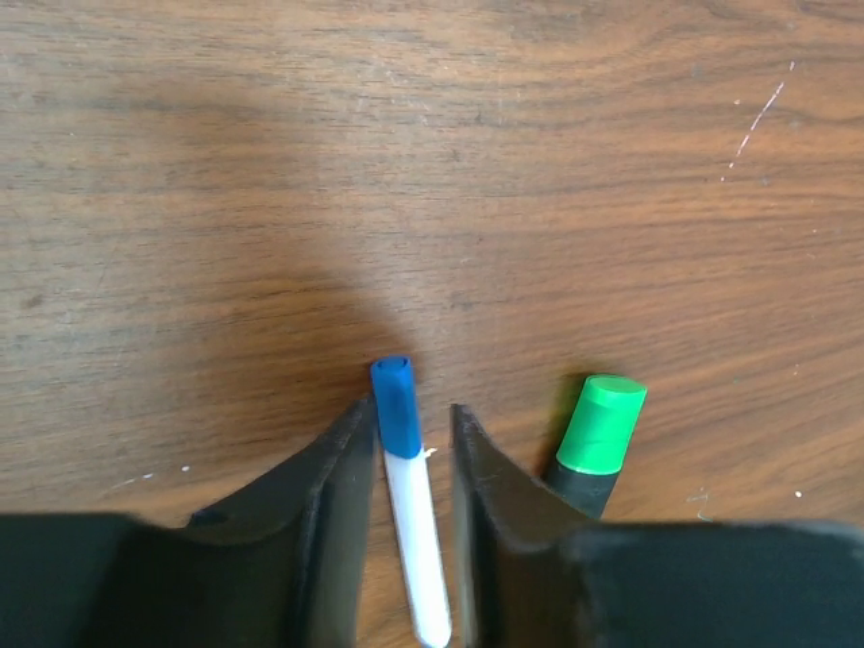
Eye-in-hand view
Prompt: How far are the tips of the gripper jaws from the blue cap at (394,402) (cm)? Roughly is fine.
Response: 1 cm

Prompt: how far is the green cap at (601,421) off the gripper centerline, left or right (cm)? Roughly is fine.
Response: 6 cm right

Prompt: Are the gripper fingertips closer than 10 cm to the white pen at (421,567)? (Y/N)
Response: Y

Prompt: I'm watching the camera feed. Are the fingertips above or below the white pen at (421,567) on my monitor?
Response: above

